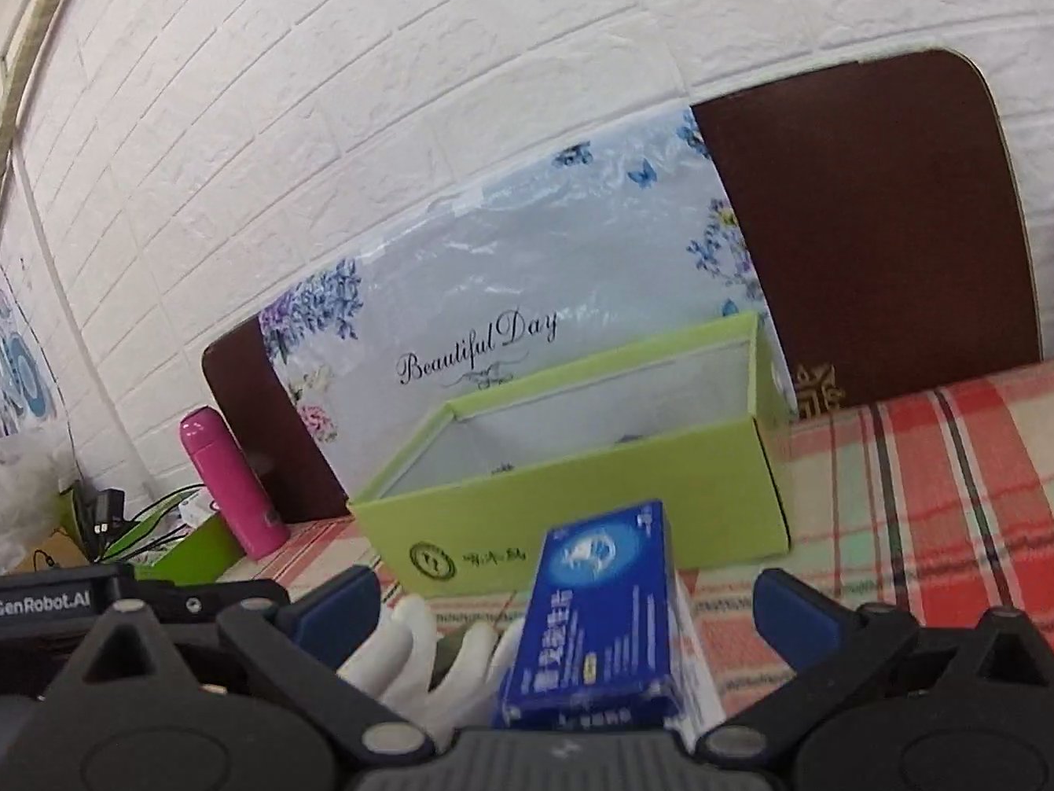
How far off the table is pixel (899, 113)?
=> 7.3 in
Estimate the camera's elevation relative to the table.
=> 8.8 in
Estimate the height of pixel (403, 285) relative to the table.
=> 7.6 in
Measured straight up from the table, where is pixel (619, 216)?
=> 6.9 in
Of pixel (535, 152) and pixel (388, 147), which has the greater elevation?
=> pixel (388, 147)
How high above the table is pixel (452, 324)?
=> 5.7 in
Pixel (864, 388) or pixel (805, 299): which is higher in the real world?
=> pixel (805, 299)
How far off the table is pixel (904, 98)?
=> 7.7 in
